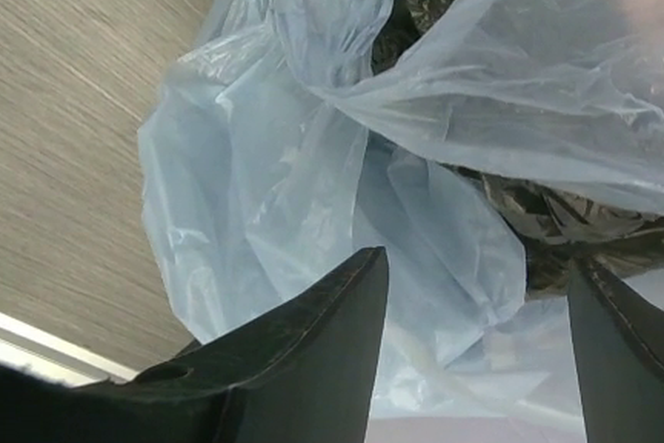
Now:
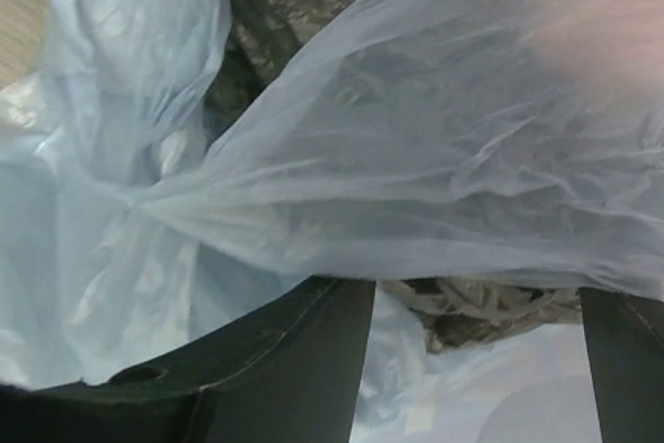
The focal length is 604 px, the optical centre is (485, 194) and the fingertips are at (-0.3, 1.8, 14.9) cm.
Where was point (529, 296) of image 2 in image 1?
[616, 219]
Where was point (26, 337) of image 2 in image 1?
[209, 238]
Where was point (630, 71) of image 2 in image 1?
out of view
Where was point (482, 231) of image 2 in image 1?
[593, 149]
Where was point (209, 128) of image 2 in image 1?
[375, 63]
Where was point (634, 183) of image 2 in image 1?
out of view
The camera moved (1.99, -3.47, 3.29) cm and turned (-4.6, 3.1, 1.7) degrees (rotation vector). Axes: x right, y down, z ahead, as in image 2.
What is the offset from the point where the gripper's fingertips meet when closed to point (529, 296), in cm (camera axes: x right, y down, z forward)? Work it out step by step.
In image 1: (616, 219)
Lens distortion: small
With the camera's turn undone = (616, 219) rotated by (4.6, -3.1, -1.7) degrees = (582, 167)
Disparity in y = 167 − 296 = -129 px
Pixels from centre = 167 − 194 = -27 px
Depth = (focal length × move down − pixels from centre × move ahead) / disparity = (604 × (-3.47) − (-27) × 3.29) / (-129) = (-2095.88 − (-88.83)) / (-129) = -2007.05 / (-129) = 15.6 cm
Right of the camera = (x − centre x) × depth / focal length = (529 − 485) × 15.6 / 604 = 1.1 cm
Down from the camera = (y − centre y) × depth / focal length = (296 − 194) × 15.6 / 604 = 2.6 cm
Offset = (right, down, depth) − fingertips = (1.1, 2.6, 15.6) − (-0.3, 1.8, 14.9) = (1.4, 0.8, 0.7) cm
Would closing now pinch that exact spot? maybe
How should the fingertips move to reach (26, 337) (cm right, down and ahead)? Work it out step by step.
In image 1: (209, 238)
Lens distortion: small
With the camera's turn undone = (209, 238) rotated by (4.6, -3.1, -1.7) degrees = (170, 199)
Disparity in x = 170 − 26 = 144 px
Pixels from centre = 170 − 485 = -315 px
Depth = (focal length × move right − pixels from centre × move ahead) / disparity = (604 × 1.99 − (-315) × 3.29) / 144 = (1201.96 − (-1036.35)) / 144 = 2238.31 / 144 = 15.5 cm
Right of the camera = (x − centre x) × depth / focal length = (26 − 485) × 15.5 / 604 = -11.8 cm
Down from the camera = (y − centre y) × depth / focal length = (337 − 194) × 15.5 / 604 = 3.7 cm
Offset = (right, down, depth) − fingertips = (-11.8, 3.7, 15.5) − (-0.3, 1.8, 14.9) = (-11.5, 1.9, 0.6) cm
Would closing now pinch that exact spot? no
